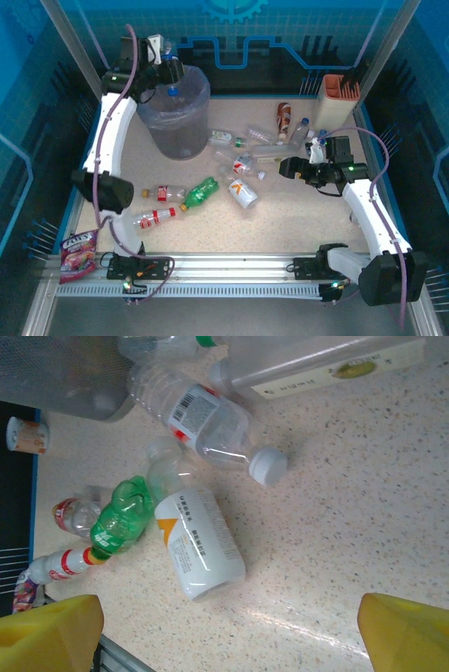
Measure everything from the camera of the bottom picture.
The distance between the lens and the spot at pixel (x=227, y=506) is 308 millimeters.
The distance between the lens and the spot at pixel (x=296, y=430) is 259 millimeters.
The distance between the lens and the spot at pixel (x=242, y=378) is 233 millimeters.
